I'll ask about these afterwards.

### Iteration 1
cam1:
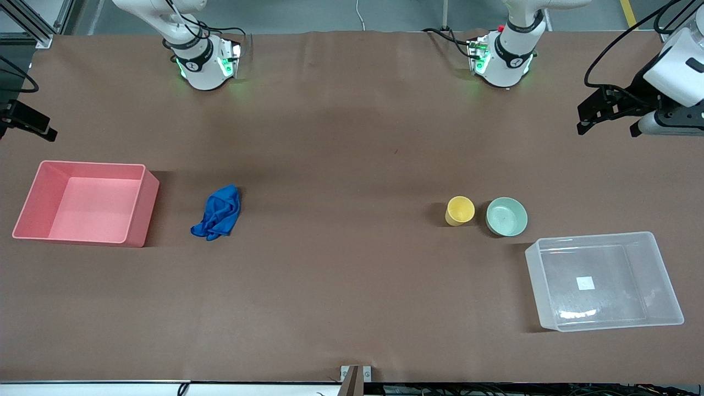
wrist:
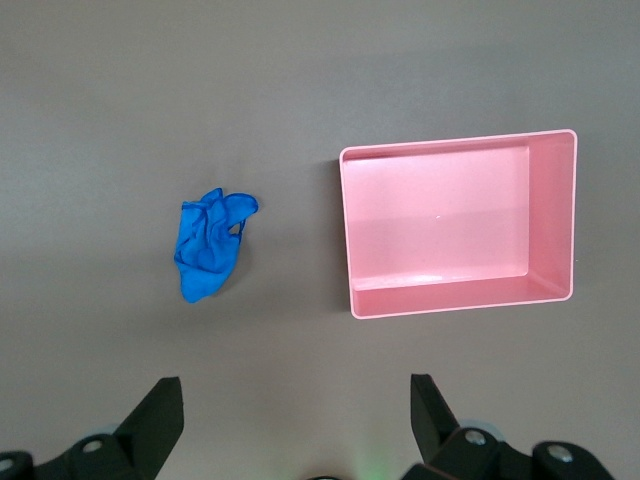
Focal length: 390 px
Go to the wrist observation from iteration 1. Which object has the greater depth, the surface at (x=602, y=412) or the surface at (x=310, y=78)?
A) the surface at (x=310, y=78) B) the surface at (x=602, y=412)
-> B

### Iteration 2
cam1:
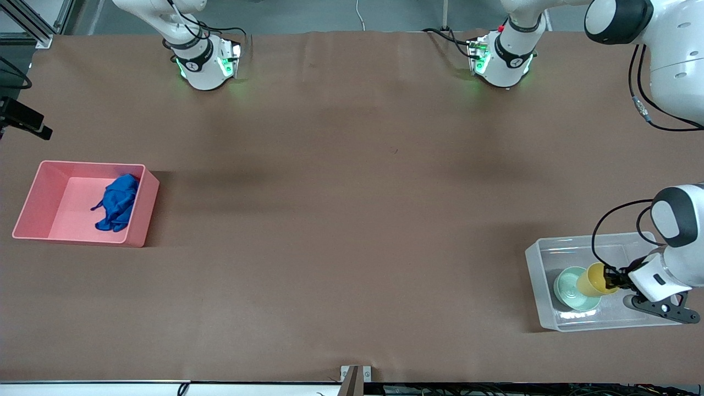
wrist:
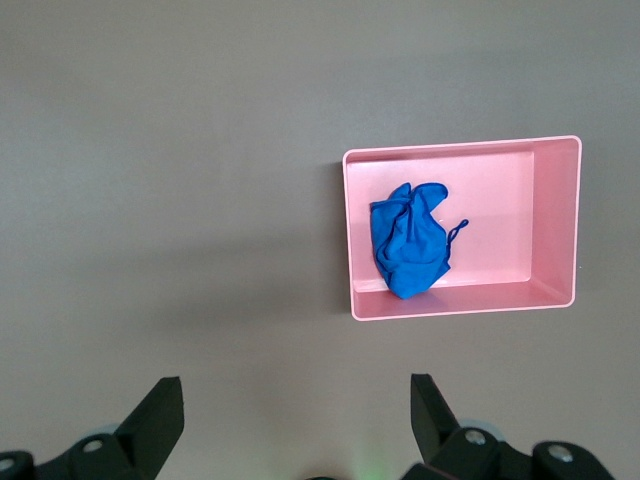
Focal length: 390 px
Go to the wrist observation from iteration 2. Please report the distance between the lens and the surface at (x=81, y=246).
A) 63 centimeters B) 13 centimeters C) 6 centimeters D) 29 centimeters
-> A
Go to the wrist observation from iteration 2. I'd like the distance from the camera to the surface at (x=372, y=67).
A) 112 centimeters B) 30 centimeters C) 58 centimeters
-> C
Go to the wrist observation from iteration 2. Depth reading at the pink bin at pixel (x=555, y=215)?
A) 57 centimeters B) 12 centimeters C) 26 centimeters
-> A
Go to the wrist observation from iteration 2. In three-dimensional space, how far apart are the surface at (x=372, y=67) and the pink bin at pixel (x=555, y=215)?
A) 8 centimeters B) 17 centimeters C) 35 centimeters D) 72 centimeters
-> C
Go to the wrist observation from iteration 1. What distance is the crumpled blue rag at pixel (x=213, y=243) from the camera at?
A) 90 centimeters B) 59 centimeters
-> B
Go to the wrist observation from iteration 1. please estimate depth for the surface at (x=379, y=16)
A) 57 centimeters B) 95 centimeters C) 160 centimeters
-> A
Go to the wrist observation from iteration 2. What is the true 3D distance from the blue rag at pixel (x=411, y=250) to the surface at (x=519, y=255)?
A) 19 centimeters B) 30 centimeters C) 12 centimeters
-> A
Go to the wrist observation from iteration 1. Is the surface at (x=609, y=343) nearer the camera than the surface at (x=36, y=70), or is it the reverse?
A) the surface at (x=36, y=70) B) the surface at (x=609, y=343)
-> A
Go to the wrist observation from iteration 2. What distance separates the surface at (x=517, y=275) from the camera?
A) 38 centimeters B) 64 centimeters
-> B
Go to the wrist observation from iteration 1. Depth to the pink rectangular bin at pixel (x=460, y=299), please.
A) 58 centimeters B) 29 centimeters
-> A
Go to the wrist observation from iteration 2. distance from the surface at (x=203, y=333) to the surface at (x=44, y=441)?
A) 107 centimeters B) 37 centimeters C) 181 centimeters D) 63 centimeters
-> B
